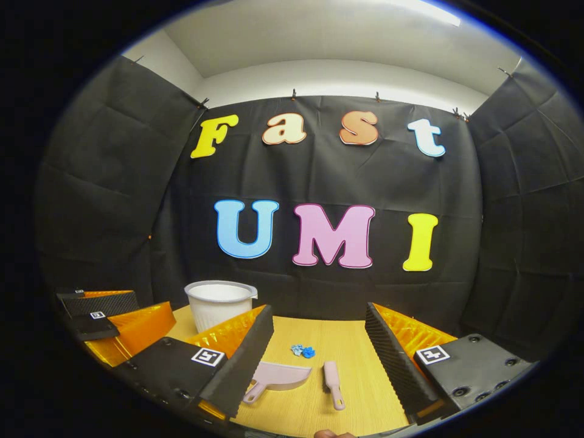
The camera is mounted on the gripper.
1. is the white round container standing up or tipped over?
standing upright
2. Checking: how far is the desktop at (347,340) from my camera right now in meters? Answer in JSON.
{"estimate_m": 0.563}
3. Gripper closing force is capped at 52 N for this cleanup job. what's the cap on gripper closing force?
Closing force is capped at 52 N.
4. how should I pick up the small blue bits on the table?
Go in low and close the jaws slowly so they don't scatter.
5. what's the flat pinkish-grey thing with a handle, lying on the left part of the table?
a dustpan
